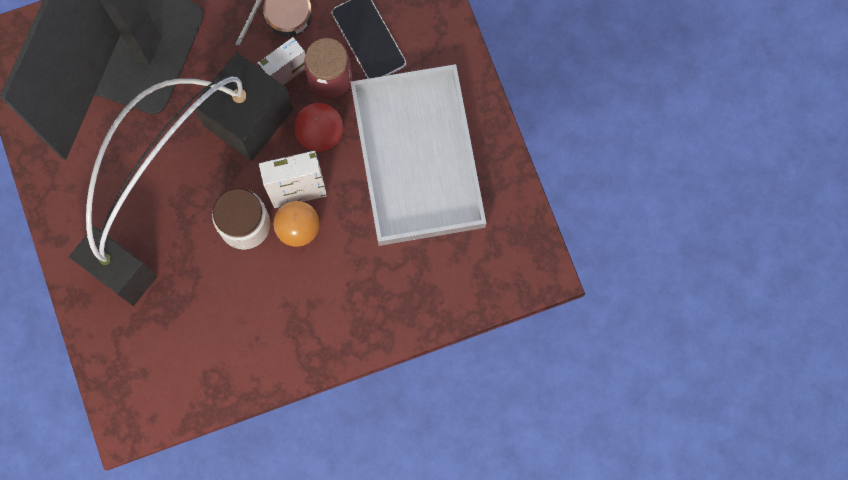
Looking through the camera, the tray located at (418, 155) is about two hundred twenty-six centimetres away.
Looking through the camera, the jar located at (241, 218) is about two hundred fourteen centimetres away.
Measured in 3D, the distance from the tray located at (418, 155) to the jar located at (241, 218) is thirty-four centimetres.
Measured from the camera, the box located at (284, 62) is two hundred twenty-one centimetres away.
The z-distance from the camera to the surface at (254, 246) is two hundred twenty-two centimetres.
Between the surface at (259, 229) and the box located at (284, 62), the distance is thirty centimetres.
